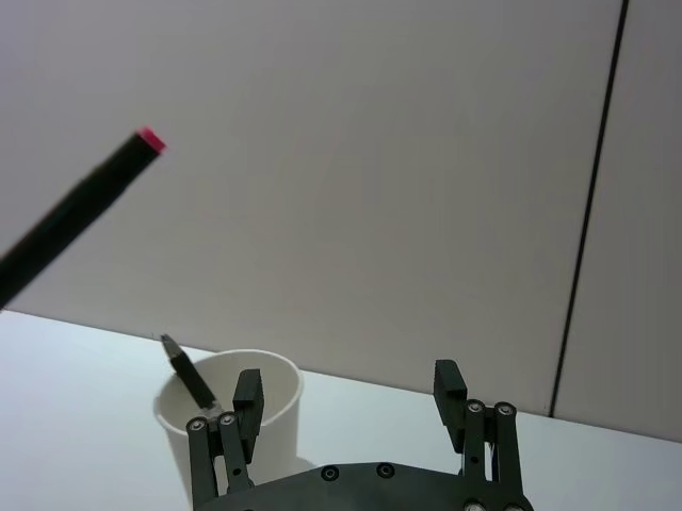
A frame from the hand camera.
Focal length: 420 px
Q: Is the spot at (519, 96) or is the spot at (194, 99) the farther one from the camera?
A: the spot at (194, 99)
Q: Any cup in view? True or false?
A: true
